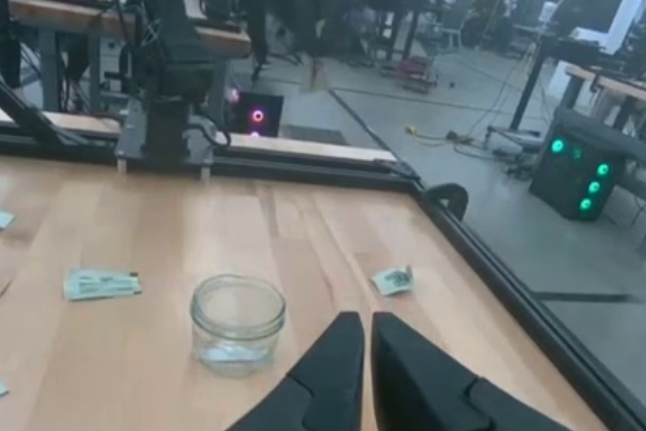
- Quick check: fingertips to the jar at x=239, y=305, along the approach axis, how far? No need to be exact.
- 26 centimetres
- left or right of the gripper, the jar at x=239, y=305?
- left
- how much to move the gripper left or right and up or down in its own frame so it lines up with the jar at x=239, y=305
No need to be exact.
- left 7 centimetres, down 12 centimetres
